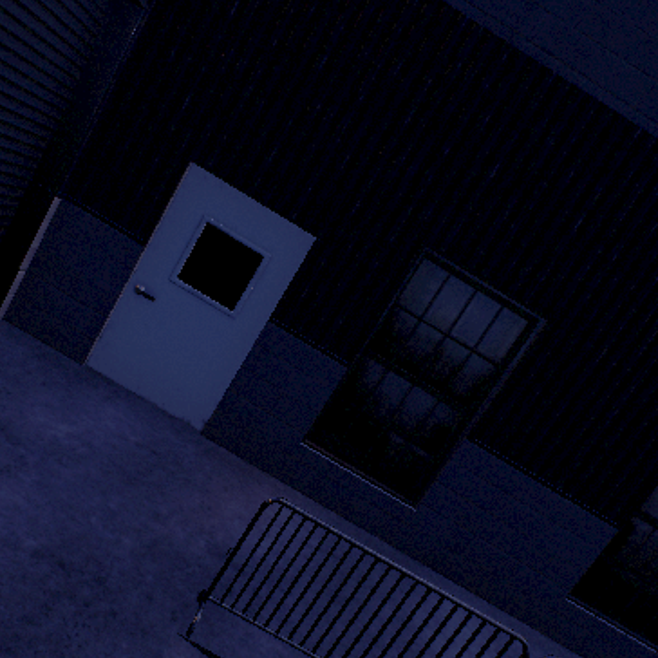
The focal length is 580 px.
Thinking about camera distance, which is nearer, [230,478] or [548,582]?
[230,478]

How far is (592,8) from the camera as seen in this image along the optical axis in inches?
230

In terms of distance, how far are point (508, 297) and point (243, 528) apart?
3579 mm

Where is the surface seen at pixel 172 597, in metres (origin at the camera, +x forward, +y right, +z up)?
(3.64, -1.03, -1.77)

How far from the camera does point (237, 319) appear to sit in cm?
623

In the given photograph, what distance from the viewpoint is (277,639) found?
3.88m

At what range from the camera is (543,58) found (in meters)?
5.89

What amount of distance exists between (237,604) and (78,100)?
15.5 ft

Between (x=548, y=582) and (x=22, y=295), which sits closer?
(x=22, y=295)

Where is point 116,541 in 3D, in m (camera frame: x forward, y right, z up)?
(3.82, -1.48, -1.48)

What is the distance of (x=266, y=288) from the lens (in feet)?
20.3

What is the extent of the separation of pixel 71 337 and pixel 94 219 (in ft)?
4.25

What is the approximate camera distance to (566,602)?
666cm

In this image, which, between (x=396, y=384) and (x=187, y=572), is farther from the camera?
(x=396, y=384)

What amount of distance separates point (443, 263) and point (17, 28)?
171 inches

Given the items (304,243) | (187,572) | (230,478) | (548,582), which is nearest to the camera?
(187,572)

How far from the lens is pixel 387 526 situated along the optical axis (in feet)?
21.3

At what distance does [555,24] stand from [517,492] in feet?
15.5

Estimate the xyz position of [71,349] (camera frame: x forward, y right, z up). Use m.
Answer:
(6.15, -2.84, -0.25)

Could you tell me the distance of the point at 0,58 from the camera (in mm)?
4254

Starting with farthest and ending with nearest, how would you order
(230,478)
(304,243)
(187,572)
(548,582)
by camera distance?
(548,582), (304,243), (230,478), (187,572)

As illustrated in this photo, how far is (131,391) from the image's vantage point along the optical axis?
6.30 meters

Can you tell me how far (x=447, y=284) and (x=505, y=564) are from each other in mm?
3233
